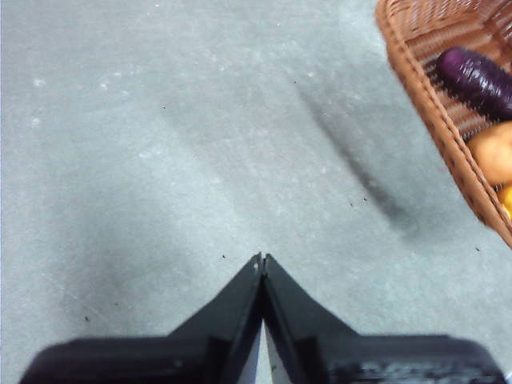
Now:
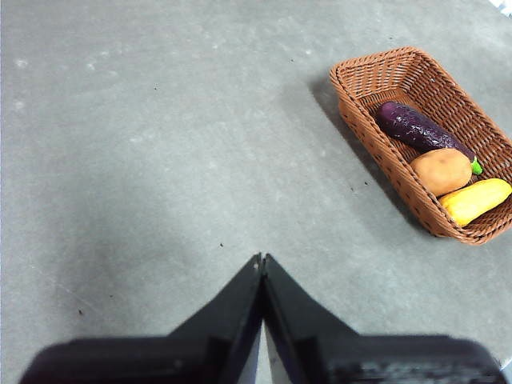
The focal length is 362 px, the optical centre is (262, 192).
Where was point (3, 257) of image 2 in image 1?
[15, 264]
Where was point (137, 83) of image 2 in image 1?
[147, 102]
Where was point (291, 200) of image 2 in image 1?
[292, 214]
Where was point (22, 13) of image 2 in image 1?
[41, 36]
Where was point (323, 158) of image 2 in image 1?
[323, 174]
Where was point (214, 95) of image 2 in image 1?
[220, 114]
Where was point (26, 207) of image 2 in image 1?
[39, 217]
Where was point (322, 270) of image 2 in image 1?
[321, 282]
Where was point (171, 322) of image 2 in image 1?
[173, 330]
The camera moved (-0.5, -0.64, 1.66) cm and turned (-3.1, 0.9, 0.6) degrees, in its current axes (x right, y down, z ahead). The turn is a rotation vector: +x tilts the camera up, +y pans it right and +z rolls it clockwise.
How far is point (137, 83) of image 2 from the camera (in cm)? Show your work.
In image 1: (147, 102)
Lens distortion: small
Corrected for the turn = (147, 102) rotated by (3.1, -0.9, -0.6) degrees = (138, 82)
Parallax in x = 138 - 137 = 1 px, too small to triangulate
Estimated depth ≈ 49.4 cm
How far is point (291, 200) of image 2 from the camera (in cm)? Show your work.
In image 1: (292, 214)
Lens distortion: small
Corrected for the turn = (292, 214) rotated by (3.1, -0.9, -0.6) degrees = (286, 194)
Parallax in y = 194 - 200 = -6 px, too small to triangulate
Estimated depth ≈ 44.7 cm
